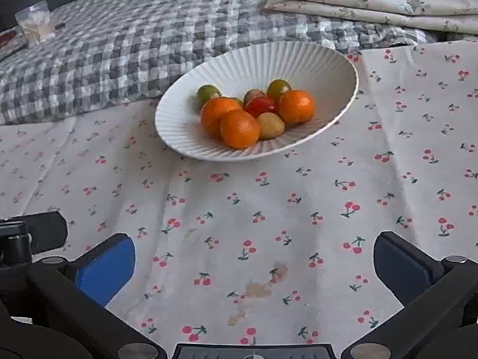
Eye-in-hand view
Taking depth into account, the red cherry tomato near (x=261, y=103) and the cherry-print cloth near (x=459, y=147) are 20 cm apart.
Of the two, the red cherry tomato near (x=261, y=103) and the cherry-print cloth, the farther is the red cherry tomato.
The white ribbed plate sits 45 cm from the camera.
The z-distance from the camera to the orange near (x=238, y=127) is 35 cm.
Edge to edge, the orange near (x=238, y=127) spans 4 cm.
